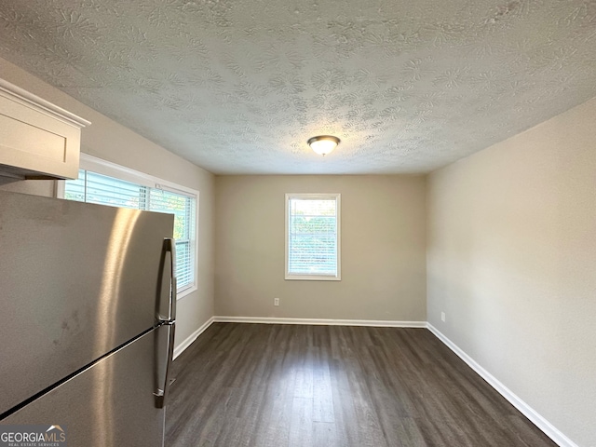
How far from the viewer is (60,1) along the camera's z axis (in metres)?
0.96

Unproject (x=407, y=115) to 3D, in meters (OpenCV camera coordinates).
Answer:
(0.84, -0.83, 1.92)

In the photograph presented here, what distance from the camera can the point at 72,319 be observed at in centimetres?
87

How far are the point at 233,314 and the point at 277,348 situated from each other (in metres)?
1.28

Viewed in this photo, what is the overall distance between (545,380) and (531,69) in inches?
88.8

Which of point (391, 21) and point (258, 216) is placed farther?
point (258, 216)

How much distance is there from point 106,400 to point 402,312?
4024 mm

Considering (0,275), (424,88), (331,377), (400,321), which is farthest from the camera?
(400,321)

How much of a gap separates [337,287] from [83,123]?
3727mm

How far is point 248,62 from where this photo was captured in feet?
4.28

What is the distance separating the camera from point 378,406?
2.18 m

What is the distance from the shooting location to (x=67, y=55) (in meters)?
1.27

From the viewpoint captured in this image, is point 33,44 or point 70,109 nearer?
point 33,44

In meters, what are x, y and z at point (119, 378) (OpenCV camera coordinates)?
(-0.76, 0.66, 1.06)

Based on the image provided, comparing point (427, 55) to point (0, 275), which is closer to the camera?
point (0, 275)

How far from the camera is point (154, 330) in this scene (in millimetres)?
1291

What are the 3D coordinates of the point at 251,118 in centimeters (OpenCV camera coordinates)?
(-36, -83, 197)

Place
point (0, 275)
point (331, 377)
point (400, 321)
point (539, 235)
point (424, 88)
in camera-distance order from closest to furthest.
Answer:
1. point (0, 275)
2. point (424, 88)
3. point (539, 235)
4. point (331, 377)
5. point (400, 321)

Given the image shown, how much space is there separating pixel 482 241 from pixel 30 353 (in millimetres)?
3473

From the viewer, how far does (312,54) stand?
124 cm

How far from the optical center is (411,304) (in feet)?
13.4

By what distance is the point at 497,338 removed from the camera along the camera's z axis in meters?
2.47

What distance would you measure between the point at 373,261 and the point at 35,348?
3.97 m
